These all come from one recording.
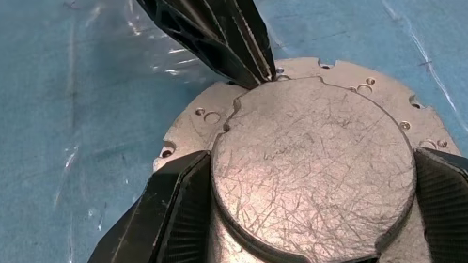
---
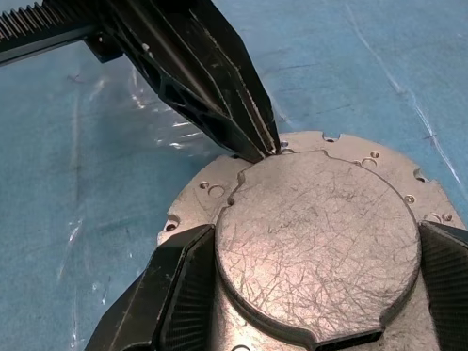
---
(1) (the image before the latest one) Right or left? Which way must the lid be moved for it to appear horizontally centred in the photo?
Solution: left
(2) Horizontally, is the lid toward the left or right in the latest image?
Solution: right
